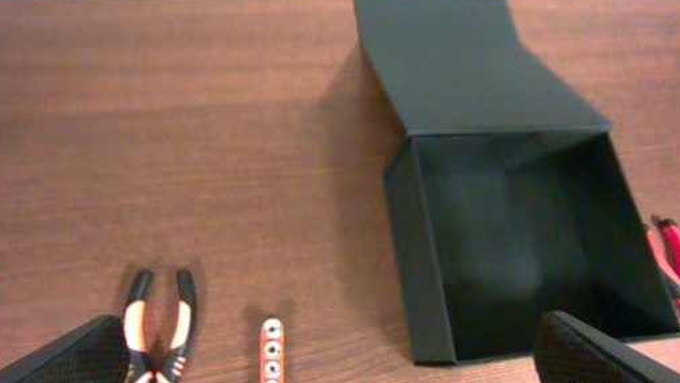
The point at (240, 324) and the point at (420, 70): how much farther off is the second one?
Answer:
85 mm
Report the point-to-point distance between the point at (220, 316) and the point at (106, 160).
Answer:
180 mm
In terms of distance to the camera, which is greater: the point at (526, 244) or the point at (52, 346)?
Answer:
The point at (526, 244)
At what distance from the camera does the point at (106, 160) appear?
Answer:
398 mm
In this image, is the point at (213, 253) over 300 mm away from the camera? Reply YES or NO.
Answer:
YES
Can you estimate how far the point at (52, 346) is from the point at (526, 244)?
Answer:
431 mm
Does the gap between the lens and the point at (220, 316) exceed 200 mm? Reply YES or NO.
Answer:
YES
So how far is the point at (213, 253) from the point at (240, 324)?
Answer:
66 mm
